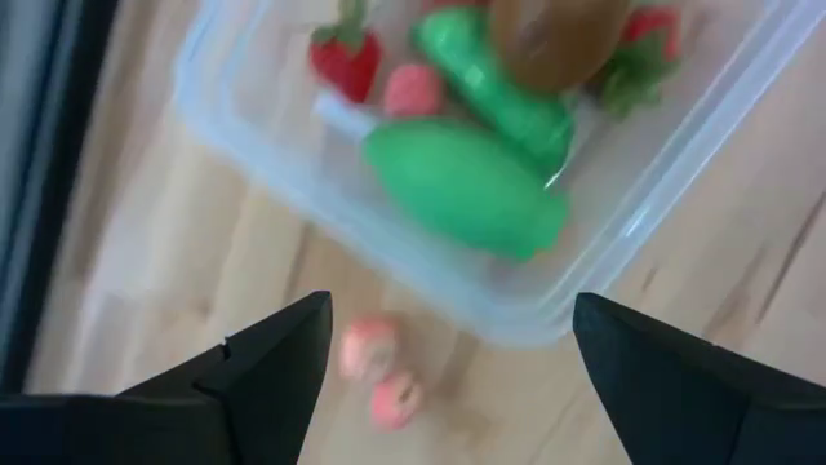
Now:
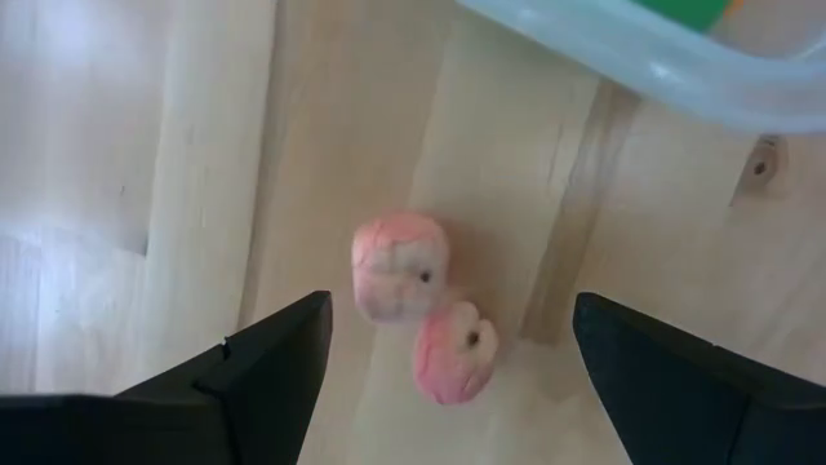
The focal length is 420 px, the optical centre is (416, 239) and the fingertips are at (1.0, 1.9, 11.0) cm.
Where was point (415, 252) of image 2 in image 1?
[378, 346]
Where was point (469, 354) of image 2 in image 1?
[403, 404]
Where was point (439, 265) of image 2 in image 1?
[391, 352]
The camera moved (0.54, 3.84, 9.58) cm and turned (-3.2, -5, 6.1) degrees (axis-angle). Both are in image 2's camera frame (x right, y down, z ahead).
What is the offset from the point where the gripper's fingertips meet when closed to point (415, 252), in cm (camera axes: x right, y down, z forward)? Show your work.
Same point in image 1: (378, 346)
Lens distortion: small
Without the rotation = (378, 346) rotated by (3.2, 5, -6.1) degrees = (425, 323)
Parallax in y = 323 - 252 = 71 px
Pixels from centre = 323 - 239 = 84 px
Depth = (focal length * move down - pixels from centre * move ahead) / parallax = (420 * 3.84 - 84 * 9.58) / 71 = (1612.8 - 804.72) / 71 = 808.08 / 71 = 11.4 cm
Right of the camera = (x - centre x) * depth / focal length = (415 - 416) * 11.4 / 420 = 0.0 cm
Down from the camera = (y - centre y) * depth / focal length = (252 - 239) * 11.4 / 420 = 0.4 cm
From the fingertips = (right, down, depth) - fingertips = (0.0, 0.4, 11.4) - (1.0, 1.9, 11.0) = (-1.0, -1.5, 0.4) cm
Between the fingers? maybe
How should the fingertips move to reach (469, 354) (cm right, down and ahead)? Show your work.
Same point in image 1: (403, 404)
Lens distortion: small
Without the rotation = (403, 404) rotated by (3.2, 5, -6.1) degrees = (456, 376)
Parallax in y = 376 - 354 = 22 px
Pixels from centre = 376 - 239 = 137 px
Depth = (focal length * move down - pixels from centre * move ahead) / parallax = (420 * 3.84 - 137 * 9.58) / 22 = (1612.8 - 1312.46) / 22 = 300.34 / 22 = 13.7 cm
Right of the camera = (x - centre x) * depth / focal length = (469 - 416) * 13.7 / 420 = 1.7 cm
Down from the camera = (y - centre y) * depth / focal length = (354 - 239) * 13.7 / 420 = 3.8 cm
From the fingertips = (right, down, depth) - fingertips = (1.7, 3.8, 13.7) - (1.0, 1.9, 11.0) = (0.7, 1.9, 2.7) cm
Between the fingers? no
